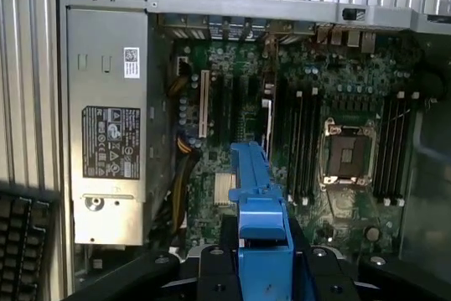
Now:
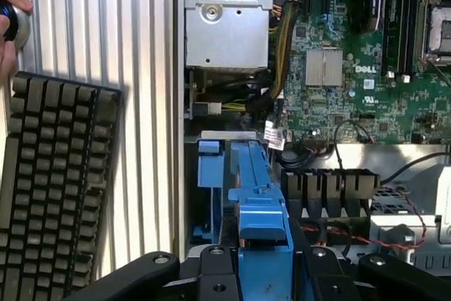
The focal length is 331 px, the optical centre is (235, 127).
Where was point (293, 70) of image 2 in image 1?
[206, 188]
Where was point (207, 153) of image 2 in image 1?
out of view
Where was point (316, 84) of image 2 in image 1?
[225, 202]
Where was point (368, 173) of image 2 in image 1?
hidden
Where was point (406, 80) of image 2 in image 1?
[304, 203]
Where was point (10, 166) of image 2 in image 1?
out of view
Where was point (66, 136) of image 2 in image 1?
[2, 243]
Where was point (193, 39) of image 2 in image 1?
[79, 224]
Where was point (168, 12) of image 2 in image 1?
hidden
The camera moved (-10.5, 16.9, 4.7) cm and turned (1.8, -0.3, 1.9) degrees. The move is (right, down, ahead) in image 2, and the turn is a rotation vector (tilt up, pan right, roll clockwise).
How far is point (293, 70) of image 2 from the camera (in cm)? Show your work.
In image 1: (206, 188)
Lens distortion: small
With the camera's turn undone = (206, 188) rotated by (-1.8, 0.3, -1.9) degrees = (210, 200)
Disparity in y = 200 − 70 = 130 px
Pixels from centre = 200 − 127 = 73 px
Depth = (focal length × move down − pixels from centre × move ahead) / disparity = (331 × 16.9 − 73 × 4.7) / 130 = (5593.9 − 343.1) / 130 = 5250.8 / 130 = 40.4 cm
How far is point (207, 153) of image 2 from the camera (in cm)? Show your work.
In image 1: out of view, so can't triangulate
Estimated depth ≈ 27.1 cm
